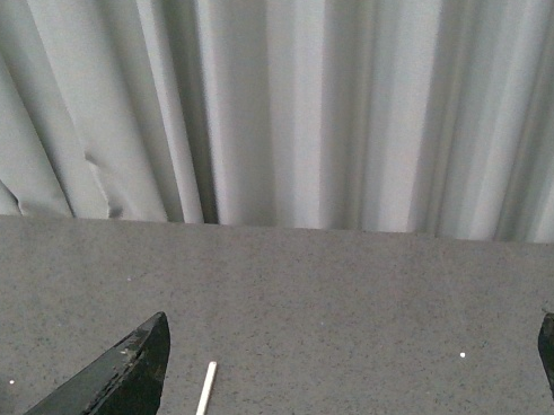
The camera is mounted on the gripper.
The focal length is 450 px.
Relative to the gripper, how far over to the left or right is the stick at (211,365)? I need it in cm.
10.6 to the left

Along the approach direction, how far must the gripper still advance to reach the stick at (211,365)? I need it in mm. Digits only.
242

